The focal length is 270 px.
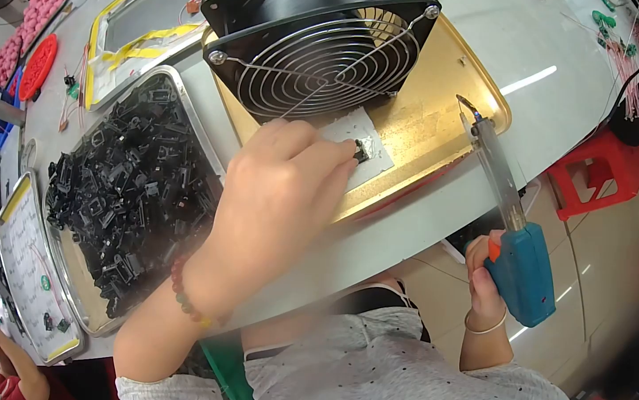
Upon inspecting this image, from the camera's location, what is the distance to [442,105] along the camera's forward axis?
8.34 inches

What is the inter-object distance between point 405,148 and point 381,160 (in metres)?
0.02

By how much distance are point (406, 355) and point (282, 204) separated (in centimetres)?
26.9

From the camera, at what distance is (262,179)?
138mm

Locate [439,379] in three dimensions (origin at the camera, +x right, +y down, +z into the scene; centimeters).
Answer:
(12.6, 19.4, 22.4)

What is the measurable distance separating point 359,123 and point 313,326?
366mm

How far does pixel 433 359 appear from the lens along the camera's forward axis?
281 millimetres

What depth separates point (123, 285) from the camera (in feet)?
0.78

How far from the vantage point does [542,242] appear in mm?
140

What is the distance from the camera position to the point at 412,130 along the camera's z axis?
0.21 m

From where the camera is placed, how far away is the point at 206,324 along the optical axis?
168 mm

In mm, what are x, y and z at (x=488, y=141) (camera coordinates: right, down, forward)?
(111, -37, 151)

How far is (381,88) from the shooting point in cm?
19.1

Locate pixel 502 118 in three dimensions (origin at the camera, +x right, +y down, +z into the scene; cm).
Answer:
(17.2, -7.3, 20.5)

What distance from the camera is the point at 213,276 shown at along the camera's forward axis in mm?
161
